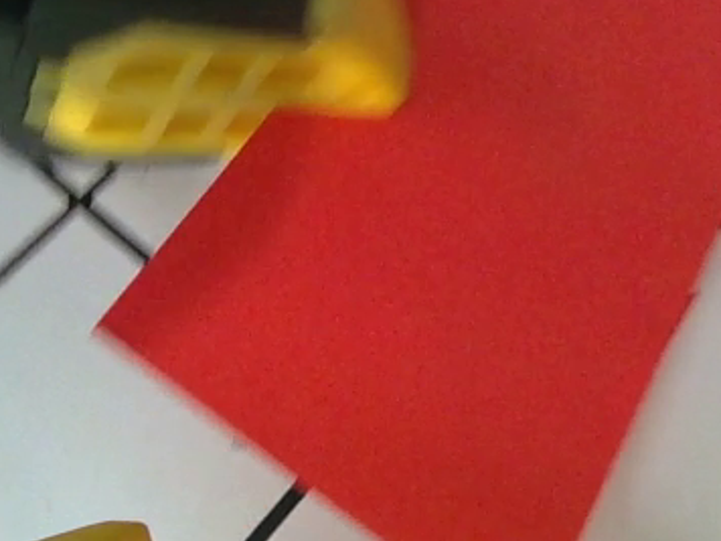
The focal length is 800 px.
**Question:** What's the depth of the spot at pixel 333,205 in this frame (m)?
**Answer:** 0.142 m

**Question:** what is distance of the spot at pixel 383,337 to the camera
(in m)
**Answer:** 0.143 m

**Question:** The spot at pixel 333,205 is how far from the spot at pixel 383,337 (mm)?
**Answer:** 25 mm

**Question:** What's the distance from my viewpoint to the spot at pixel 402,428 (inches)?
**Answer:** 5.6 in

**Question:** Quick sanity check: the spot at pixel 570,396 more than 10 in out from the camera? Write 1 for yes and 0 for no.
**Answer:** 0

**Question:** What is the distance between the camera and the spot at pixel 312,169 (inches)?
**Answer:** 5.6 in

